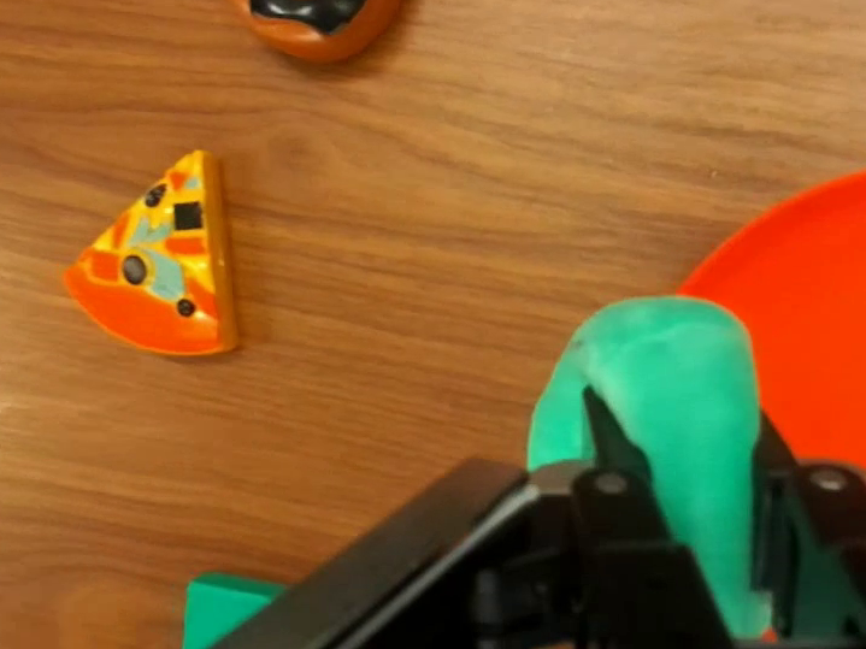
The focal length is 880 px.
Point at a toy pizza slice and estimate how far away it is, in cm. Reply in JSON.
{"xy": [149, 278], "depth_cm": 31.0}
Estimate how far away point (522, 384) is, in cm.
30.7
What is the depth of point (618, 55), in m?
0.293
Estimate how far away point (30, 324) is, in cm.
34.2
